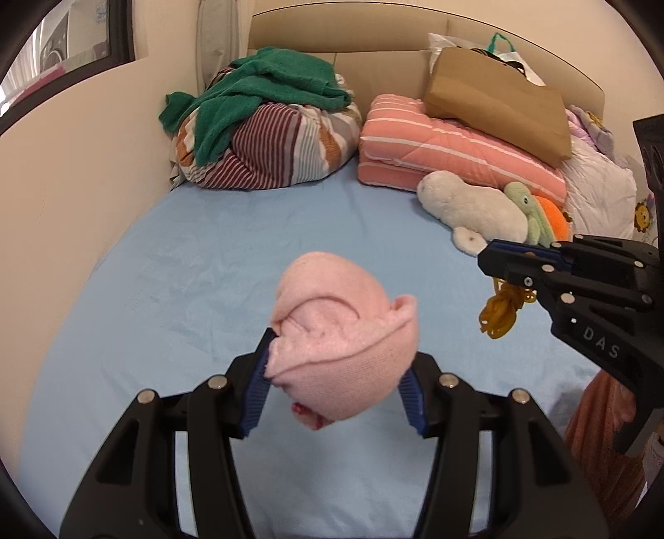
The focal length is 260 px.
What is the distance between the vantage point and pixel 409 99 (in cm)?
63.1

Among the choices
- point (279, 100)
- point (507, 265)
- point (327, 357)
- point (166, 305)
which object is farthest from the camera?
point (279, 100)

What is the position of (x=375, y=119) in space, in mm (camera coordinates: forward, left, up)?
(530, -99, 359)

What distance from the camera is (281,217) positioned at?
0.562m

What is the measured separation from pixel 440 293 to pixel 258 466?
0.385 meters

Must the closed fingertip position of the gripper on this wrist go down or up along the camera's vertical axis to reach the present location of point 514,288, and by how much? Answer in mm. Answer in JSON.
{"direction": "up", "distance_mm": 23}

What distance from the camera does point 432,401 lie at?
0.071 metres

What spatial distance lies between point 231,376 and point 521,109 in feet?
2.519

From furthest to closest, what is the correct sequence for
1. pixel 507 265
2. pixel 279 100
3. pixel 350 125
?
pixel 350 125 → pixel 279 100 → pixel 507 265

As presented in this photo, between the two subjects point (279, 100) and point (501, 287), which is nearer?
point (501, 287)

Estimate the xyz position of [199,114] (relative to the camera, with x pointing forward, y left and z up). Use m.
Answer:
(0.510, 0.353, 0.408)

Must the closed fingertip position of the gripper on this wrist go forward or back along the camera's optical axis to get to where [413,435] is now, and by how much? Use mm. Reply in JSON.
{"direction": "forward", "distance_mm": 131}

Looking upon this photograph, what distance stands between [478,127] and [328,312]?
658mm

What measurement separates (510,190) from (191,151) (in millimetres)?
856

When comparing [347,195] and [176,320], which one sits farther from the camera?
[347,195]

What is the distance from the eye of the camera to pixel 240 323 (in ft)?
1.239

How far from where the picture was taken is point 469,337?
0.352m

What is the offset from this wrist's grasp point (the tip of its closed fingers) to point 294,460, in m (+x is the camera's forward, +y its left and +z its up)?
(0.111, 0.048, -0.197)

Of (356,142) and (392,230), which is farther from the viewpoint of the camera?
(356,142)

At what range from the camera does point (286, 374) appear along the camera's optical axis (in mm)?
76

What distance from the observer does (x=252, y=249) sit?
19.42 inches

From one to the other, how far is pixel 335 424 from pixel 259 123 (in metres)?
0.629

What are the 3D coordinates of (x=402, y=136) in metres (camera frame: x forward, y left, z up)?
(0.513, -0.157, 0.304)

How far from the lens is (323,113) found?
0.618m

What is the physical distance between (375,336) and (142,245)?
2.194ft

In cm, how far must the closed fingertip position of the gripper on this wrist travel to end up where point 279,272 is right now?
33.4

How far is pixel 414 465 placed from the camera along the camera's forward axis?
233 mm
